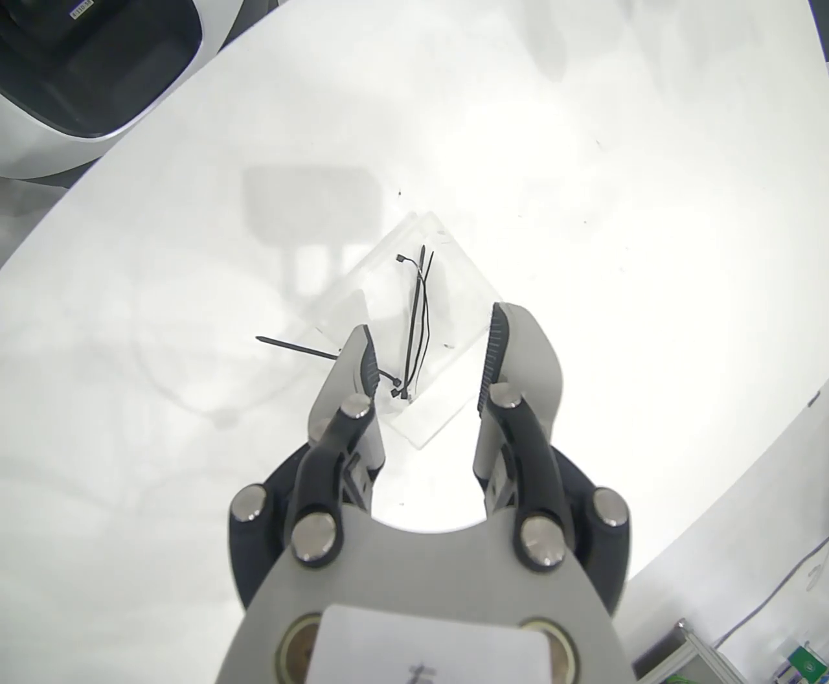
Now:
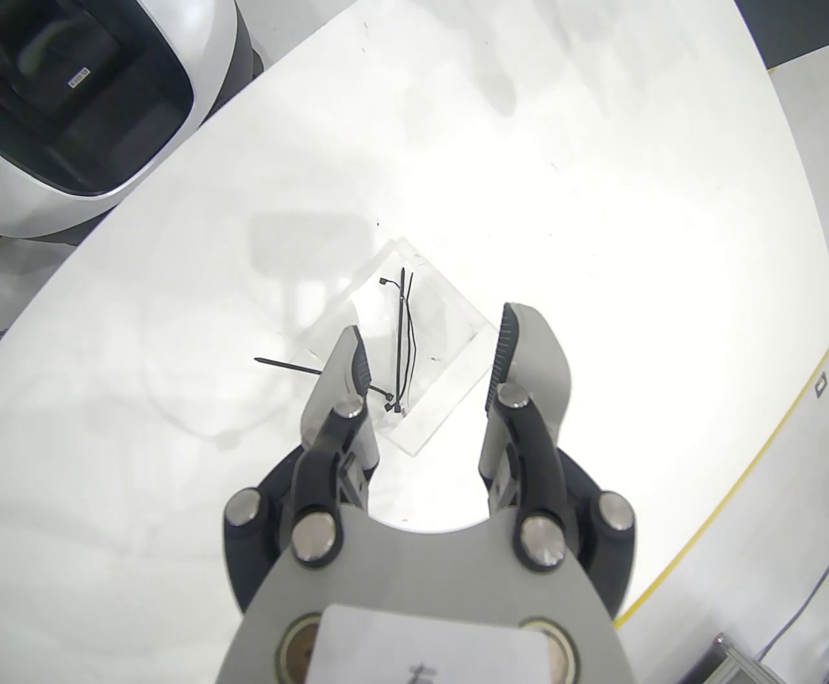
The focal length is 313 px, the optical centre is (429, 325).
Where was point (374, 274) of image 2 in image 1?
[392, 249]
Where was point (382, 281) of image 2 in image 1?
[399, 258]
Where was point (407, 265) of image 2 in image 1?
[428, 243]
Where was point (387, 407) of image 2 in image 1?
[394, 392]
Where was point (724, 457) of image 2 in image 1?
[722, 463]
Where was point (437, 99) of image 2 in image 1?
[480, 53]
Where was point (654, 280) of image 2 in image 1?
[684, 280]
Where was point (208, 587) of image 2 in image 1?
[198, 557]
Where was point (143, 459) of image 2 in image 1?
[134, 428]
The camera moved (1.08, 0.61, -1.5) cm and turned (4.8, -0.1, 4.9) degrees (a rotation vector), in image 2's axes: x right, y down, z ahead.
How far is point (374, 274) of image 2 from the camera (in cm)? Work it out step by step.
Same point in image 1: (392, 249)
Lens distortion: small
With the camera's turn undone = (392, 249) rotated by (-4.8, 0.1, -4.9) degrees = (388, 280)
Disparity in x = 388 - 374 = 14 px
Pixels from centre = 388 - 429 = -41 px
Depth = (focal length * move right - pixels from centre * move ahead) / disparity = (313 * 1.08 - (-41) * (-1.5)) / 14 = (338.04 - 61.5) / 14 = 276.54 / 14 = 19.8 cm
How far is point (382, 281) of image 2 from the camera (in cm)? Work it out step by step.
Same point in image 1: (399, 258)
Lens distortion: small
With the camera's turn undone = (399, 258) rotated by (-4.8, 0.1, -4.9) degrees = (396, 288)
Disparity in x = 396 - 382 = 14 px
Pixels from centre = 396 - 429 = -33 px
Depth = (focal length * move right - pixels from centre * move ahead) / disparity = (313 * 1.08 - (-33) * (-1.5)) / 14 = (338.04 - 49.5) / 14 = 288.54 / 14 = 20.6 cm
